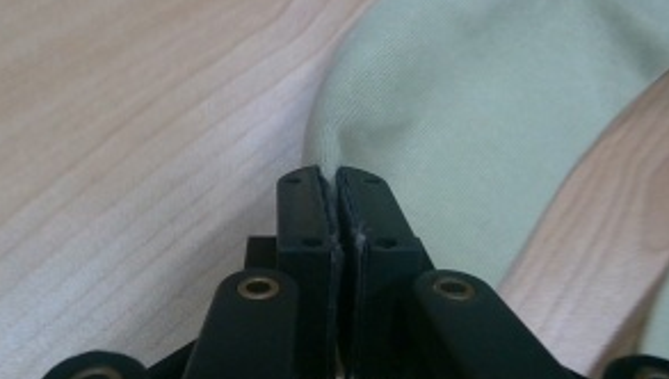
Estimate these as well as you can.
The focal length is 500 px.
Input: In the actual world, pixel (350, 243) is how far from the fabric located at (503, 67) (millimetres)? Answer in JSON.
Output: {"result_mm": 94}
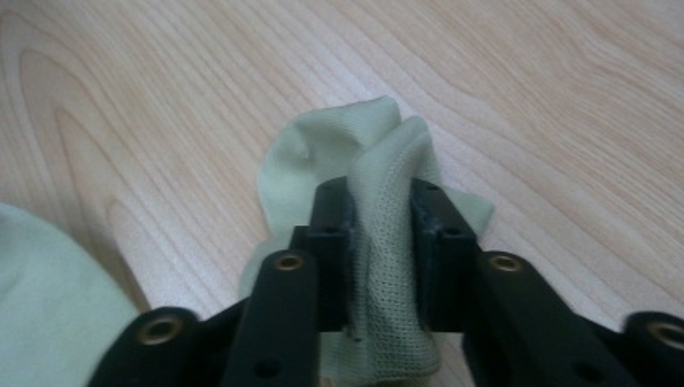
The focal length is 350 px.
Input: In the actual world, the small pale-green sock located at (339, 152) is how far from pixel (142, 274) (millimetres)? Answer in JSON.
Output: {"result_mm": 76}
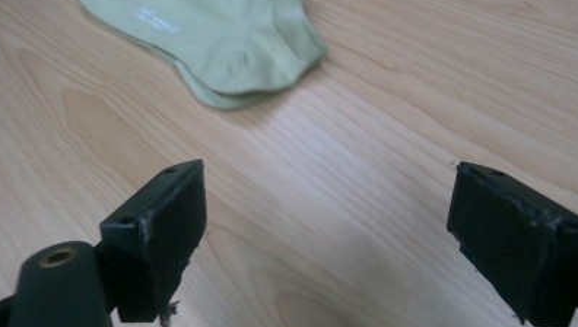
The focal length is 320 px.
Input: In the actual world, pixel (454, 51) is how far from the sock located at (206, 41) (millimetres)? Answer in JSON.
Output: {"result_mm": 145}
